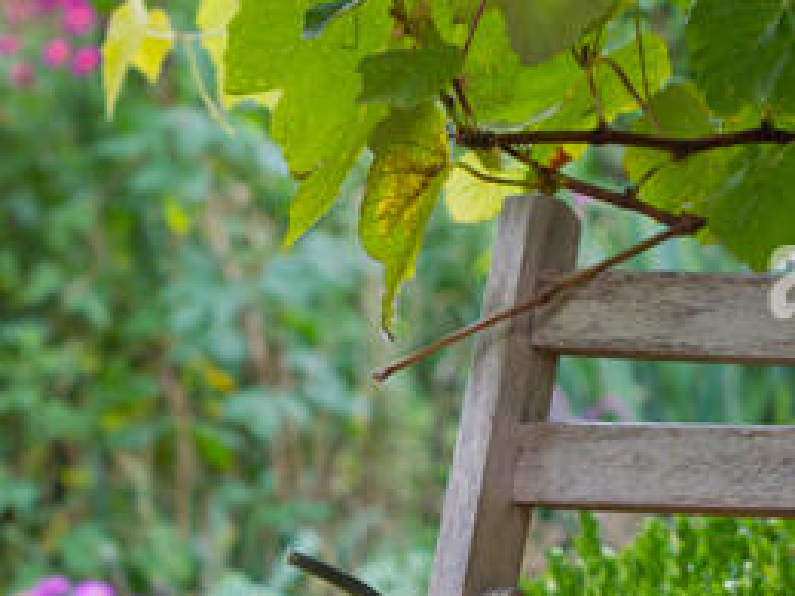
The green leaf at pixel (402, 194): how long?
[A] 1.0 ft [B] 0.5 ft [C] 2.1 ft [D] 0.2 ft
B
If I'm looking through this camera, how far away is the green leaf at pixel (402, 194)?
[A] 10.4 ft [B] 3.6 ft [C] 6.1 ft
C
